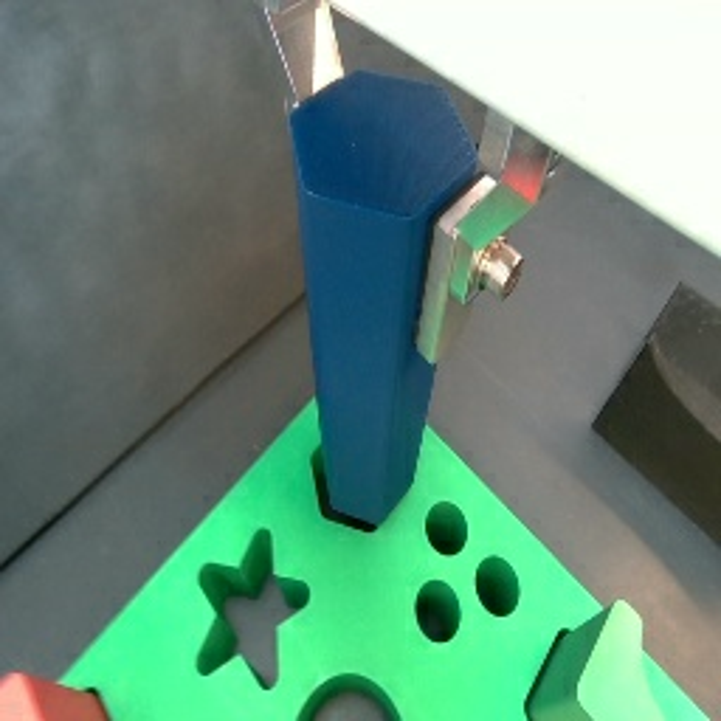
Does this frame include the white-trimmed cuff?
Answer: no
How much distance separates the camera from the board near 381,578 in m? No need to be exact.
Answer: 0.22 metres
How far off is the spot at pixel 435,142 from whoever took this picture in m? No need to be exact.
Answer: 0.12 metres
